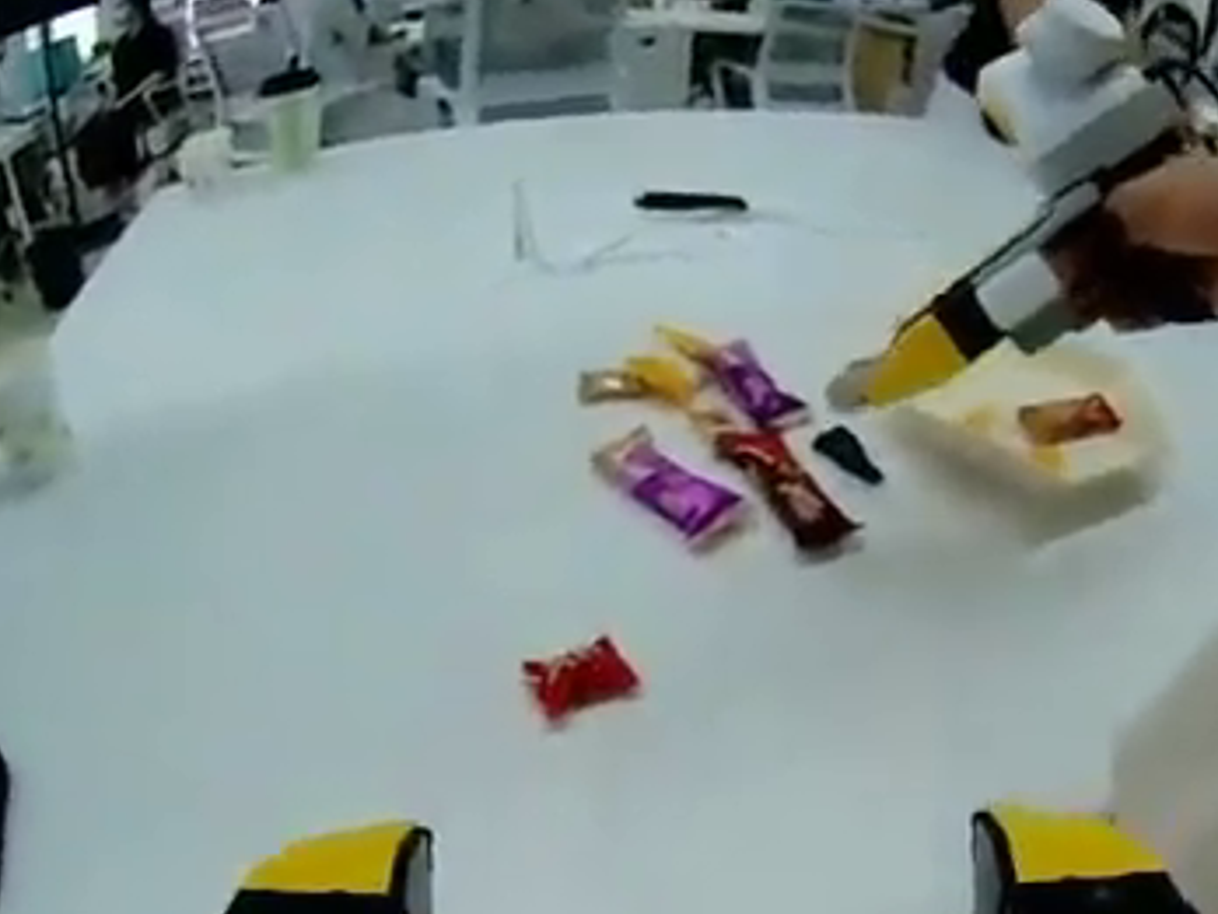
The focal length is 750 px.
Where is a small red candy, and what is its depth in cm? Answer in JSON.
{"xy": [575, 681], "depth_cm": 25.7}
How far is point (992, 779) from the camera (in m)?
0.237
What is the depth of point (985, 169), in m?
0.741
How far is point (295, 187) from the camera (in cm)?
58.5
